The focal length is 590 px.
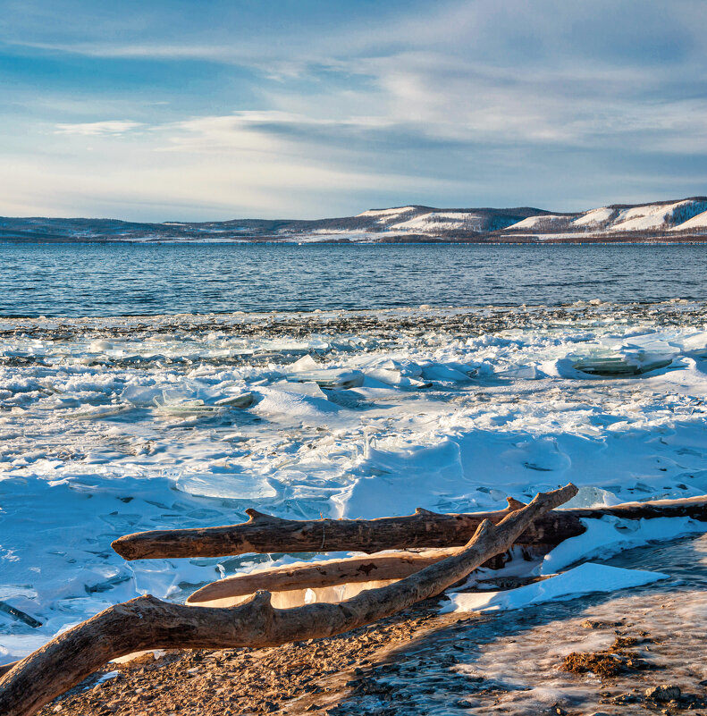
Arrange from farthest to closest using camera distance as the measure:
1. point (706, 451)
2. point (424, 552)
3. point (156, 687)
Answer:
point (706, 451), point (424, 552), point (156, 687)

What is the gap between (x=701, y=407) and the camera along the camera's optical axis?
754 cm

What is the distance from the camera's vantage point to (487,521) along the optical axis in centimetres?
334

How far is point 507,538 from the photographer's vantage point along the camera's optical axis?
3348 millimetres

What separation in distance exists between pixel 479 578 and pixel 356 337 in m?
11.4

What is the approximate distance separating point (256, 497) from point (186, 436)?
7.18 feet

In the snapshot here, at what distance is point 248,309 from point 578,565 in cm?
2038

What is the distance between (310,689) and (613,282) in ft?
122

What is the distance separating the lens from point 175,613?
222cm

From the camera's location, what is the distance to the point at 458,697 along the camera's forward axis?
198 centimetres

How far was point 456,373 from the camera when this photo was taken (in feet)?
33.1

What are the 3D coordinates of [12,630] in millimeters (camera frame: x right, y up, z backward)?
(-1868, -1495, -3246)

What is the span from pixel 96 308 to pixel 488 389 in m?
19.0

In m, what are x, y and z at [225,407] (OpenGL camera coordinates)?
(-1.78, -0.68, -8.22)

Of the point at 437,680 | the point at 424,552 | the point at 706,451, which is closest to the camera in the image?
the point at 437,680

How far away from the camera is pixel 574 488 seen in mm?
3848

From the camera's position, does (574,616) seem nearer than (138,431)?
Yes

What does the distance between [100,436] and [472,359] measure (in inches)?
265

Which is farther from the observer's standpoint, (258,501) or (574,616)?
(258,501)

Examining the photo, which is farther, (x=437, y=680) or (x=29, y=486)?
(x=29, y=486)

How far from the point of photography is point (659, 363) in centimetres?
1033

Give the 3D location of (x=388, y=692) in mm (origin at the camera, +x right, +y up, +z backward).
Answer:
(125, -1197, -2119)

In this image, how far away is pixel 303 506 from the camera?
4.97 metres
